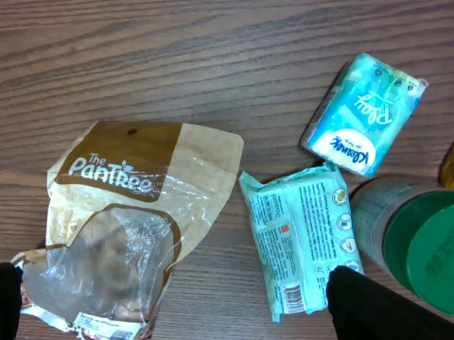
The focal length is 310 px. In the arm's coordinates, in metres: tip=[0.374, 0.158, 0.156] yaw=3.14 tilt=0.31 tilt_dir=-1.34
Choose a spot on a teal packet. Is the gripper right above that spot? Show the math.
Teal packet: pixel (299, 207)
Spot straight below the gripper: (195, 199)
Gap right in the image ≈ 0.074 m
Gap up in the image ≈ -0.009 m
Image right, in the arm's axes = (cos(yaw), sin(yaw)) = (cos(3.14), sin(3.14)) = (-1.000, 0.002)
Image up, in the arm's axes = (-sin(yaw), cos(yaw)) = (-0.002, -1.000)
Move = gap right * image right + gap up * image up = 0.074 * (-1.000, 0.002) + (-0.009) * (-0.002, -1.000) = (-0.074, 0.009) m
New position = tip + move = (0.374, 0.158) + (-0.074, 0.009) = (0.300, 0.167) m
Distance to move = sqrt((-0.074)^2 + 0.009^2) = 0.075 m
Lined up (within 0.02 m)? 0.075 >= 0.02, so no
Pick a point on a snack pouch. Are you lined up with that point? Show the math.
Snack pouch: pixel (143, 175)
Spot straight below the gripper: (195, 199)
Gap right in the image ≈ -0.033 m
Gap up in the image ≈ 0.018 m
Image right, in the arm's axes = (cos(yaw), sin(yaw)) = (cos(3.14), sin(3.14)) = (-1.000, 0.002)
Image up, in the arm's axes = (-sin(yaw), cos(yaw)) = (-0.002, -1.000)
Move = gap right * image right + gap up * image up = -0.033 * (-1.000, 0.002) + 0.018 * (-0.002, -1.000) = (0.033, -0.018) m
New position = tip + move = (0.374, 0.158) + (0.033, -0.018) = (0.407, 0.140) m
Distance to move = sqrt(0.033^2 + (-0.018)^2) = 0.038 m
Lined up (within 0.02 m)? 0.038 >= 0.02, so no
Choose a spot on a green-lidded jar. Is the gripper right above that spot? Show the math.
Green-lidded jar: pixel (418, 221)
Spot straight below the gripper: (195, 199)
Gap right in the image ≈ 0.123 m
Gap up in the image ≈ -0.003 m
Image right, in the arm's axes = (cos(yaw), sin(yaw)) = (cos(3.14), sin(3.14)) = (-1.000, 0.002)
Image up, in the arm's axes = (-sin(yaw), cos(yaw)) = (-0.002, -1.000)
Move = gap right * image right + gap up * image up = 0.123 * (-1.000, 0.002) + (-0.003) * (-0.002, -1.000) = (-0.123, 0.003) m
New position = tip + move = (0.374, 0.158) + (-0.123, 0.003) = (0.251, 0.161) m
Distance to move = sqrt((-0.123)^2 + 0.003^2) = 0.123 m
Lined up (within 0.02 m)? 0.123 >= 0.02, so no
